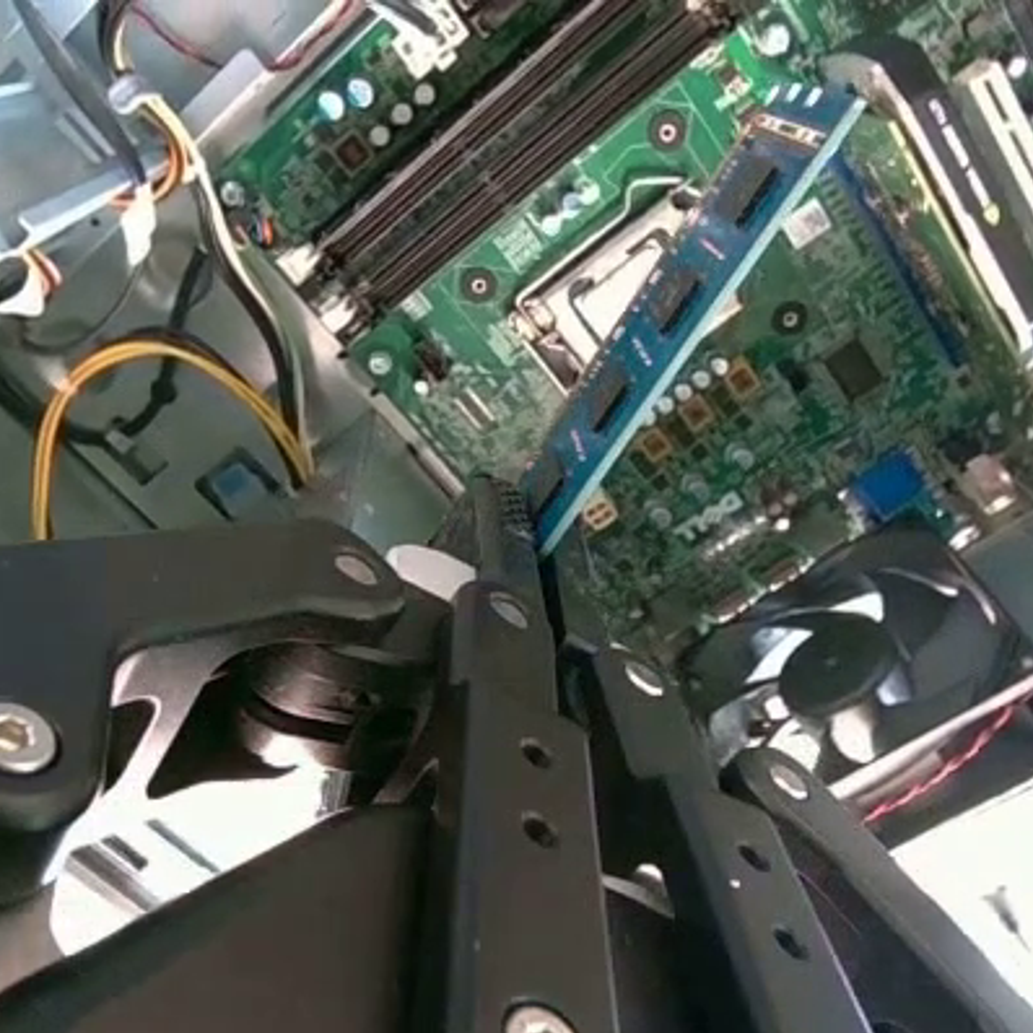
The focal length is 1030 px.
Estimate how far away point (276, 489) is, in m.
0.390
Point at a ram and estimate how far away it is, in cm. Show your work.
Pixel: (715, 260)
Edge pixels: (533, 504), (828, 89)
Size in pixels = √((828 − 533)² + (504 − 89)²) = 509 px
Actual size ≈ 7.2 cm
Distance from the camera = focal length × actual size ÷ size in pixels = 1030 × 7.2 ÷ 509 = 14.6 cm
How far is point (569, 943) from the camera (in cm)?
7.5
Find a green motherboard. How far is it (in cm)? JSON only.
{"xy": [857, 390], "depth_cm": 35.7}
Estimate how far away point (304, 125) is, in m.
0.318
